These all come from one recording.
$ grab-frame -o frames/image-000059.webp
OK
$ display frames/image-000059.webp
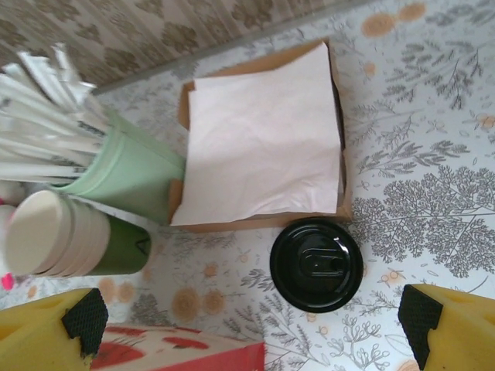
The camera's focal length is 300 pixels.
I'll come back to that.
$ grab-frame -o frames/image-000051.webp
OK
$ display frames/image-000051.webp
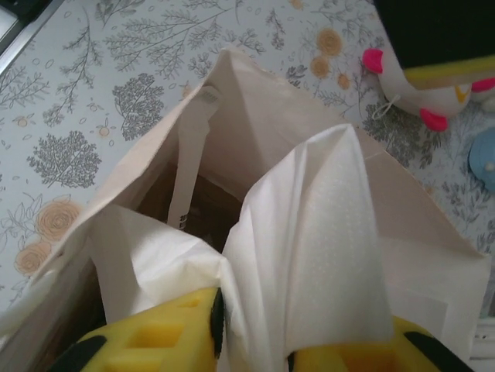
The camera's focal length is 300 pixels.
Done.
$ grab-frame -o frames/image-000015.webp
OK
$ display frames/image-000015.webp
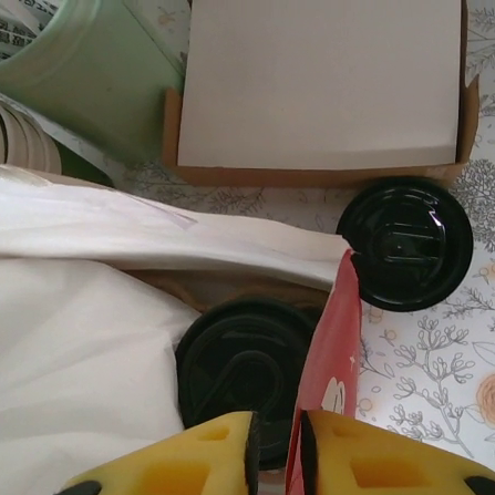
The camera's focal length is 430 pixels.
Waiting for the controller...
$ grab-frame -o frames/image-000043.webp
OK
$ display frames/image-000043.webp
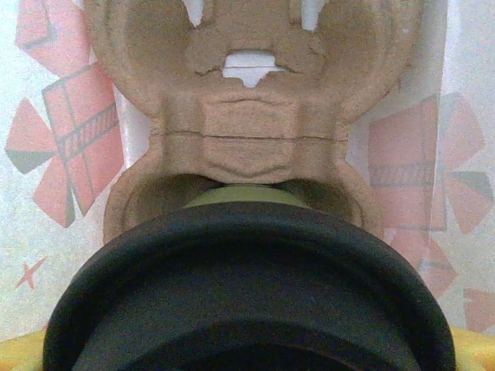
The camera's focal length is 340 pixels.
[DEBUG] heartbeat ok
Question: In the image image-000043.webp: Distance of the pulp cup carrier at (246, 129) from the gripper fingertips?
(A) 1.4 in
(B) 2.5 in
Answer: (B) 2.5 in

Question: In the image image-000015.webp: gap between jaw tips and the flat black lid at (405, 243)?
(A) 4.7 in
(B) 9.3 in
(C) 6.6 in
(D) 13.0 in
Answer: (B) 9.3 in

